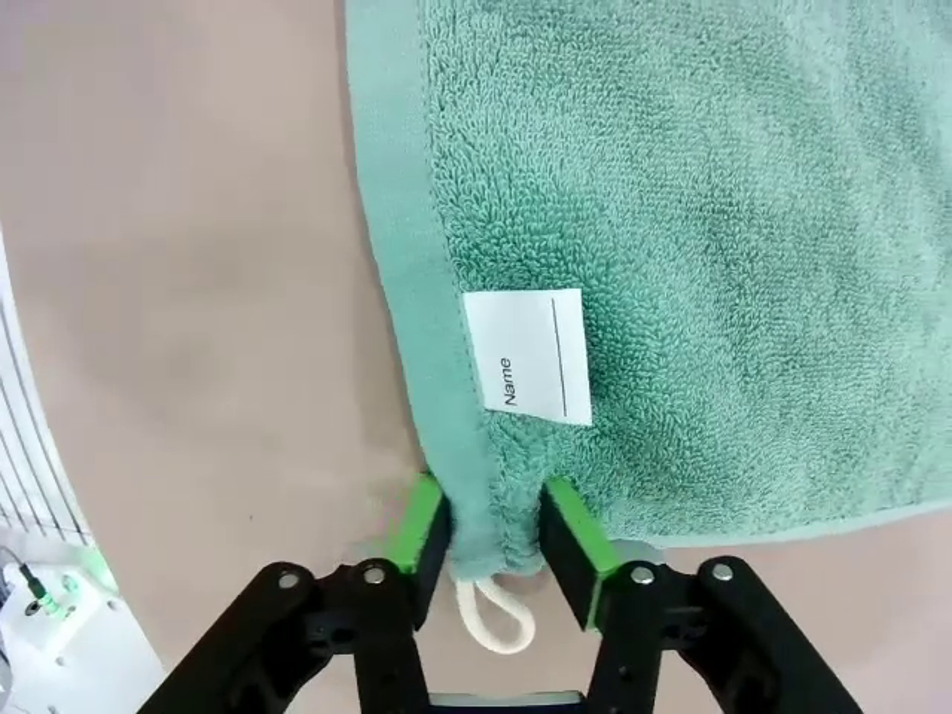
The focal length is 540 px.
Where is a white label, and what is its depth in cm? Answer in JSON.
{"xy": [527, 333], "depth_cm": 12.7}
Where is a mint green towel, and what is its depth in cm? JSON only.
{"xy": [725, 167], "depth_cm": 11.3}
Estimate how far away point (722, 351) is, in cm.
12.9
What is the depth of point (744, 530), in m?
0.15
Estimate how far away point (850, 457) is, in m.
0.14
